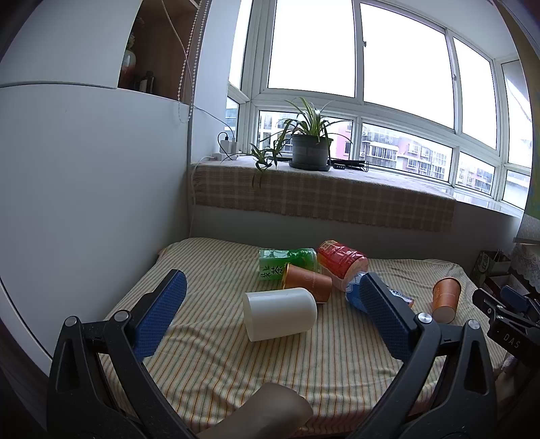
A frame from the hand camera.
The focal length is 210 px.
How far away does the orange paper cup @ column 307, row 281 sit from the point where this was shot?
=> about 32.9 cm
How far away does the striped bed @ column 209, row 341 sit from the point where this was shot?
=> about 25.0 cm
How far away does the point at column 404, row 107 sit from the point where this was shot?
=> about 110.8 cm
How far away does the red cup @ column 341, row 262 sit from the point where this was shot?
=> about 36.7 cm
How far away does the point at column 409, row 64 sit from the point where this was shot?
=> about 97.4 cm
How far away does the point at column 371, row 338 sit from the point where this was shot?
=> about 26.3 cm
